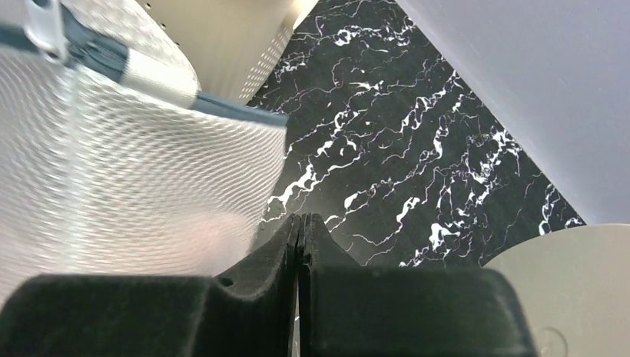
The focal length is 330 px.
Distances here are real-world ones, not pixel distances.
**Compute the norm of the vector from the spot at pixel <201, 212> to the spot at pixel <409, 50>.**
0.512 m

**Which would the camera see as farther away: the spot at pixel <351, 99> or the spot at pixel <571, 258>?**
The spot at pixel <351, 99>

**From the spot at pixel <220, 262>, how far is the spot at pixel <571, 258>?**
0.285 m

**Work out how far the spot at pixel <409, 50> is from the camera's viewpoint.**
0.559 m

**Measure the straight-line distance from the spot at pixel <502, 60> to the spot at pixel <53, 175>.**
0.635 m

**Which is nearer to us in this shot, the spot at pixel <502, 60> or the spot at pixel <201, 212>?**
The spot at pixel <201, 212>

**quick q: the spot at pixel <220, 262> farther from cam than the spot at pixel <53, 175>? Return a boolean.**
True

